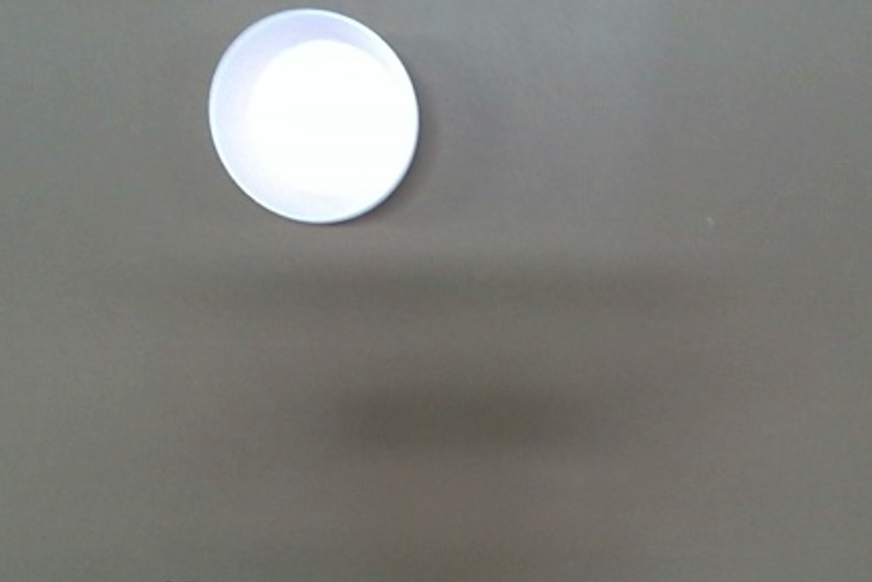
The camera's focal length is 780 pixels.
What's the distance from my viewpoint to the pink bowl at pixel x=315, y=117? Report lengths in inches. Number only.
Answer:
19
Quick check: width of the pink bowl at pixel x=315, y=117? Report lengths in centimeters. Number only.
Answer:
13
